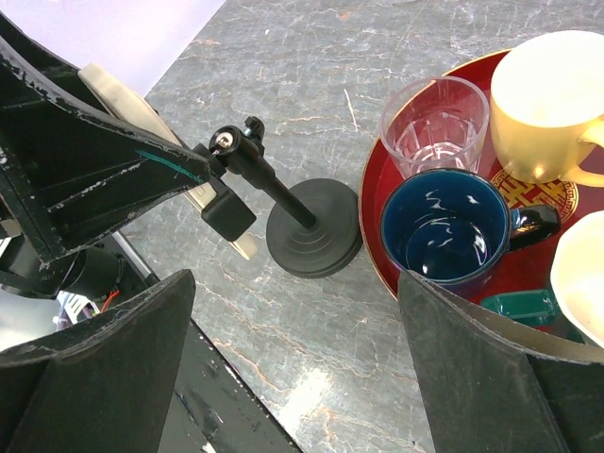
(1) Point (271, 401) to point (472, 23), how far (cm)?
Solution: 47 centimeters
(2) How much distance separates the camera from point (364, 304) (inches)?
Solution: 14 inches
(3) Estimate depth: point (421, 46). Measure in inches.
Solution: 17 inches
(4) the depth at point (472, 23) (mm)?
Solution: 423 millimeters
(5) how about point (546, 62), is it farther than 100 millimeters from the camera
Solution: Yep
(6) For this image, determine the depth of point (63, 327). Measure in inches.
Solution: 20 inches
